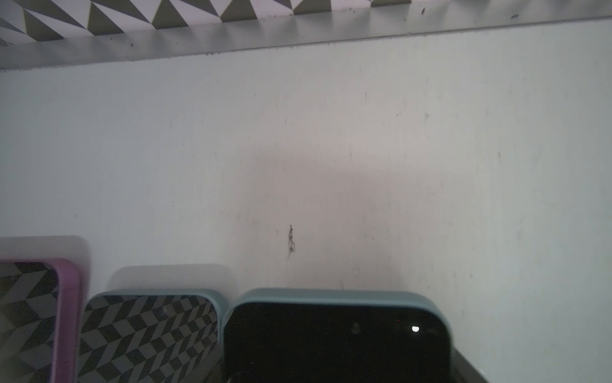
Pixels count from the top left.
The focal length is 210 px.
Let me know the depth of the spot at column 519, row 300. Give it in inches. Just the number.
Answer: 3.8
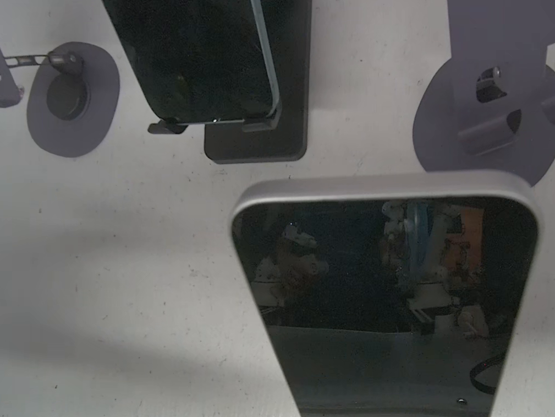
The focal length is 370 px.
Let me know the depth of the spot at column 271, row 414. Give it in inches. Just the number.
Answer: 8.9
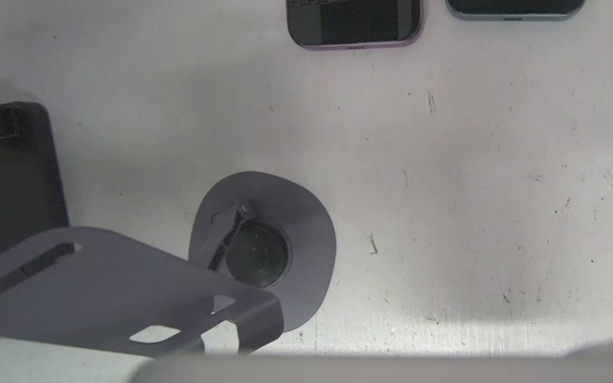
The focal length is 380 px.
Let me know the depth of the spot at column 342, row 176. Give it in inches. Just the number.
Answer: 8.3
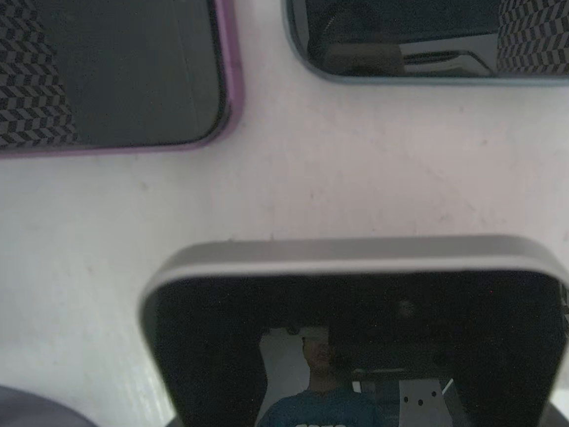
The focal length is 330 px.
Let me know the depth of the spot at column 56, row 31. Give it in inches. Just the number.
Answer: 3.0
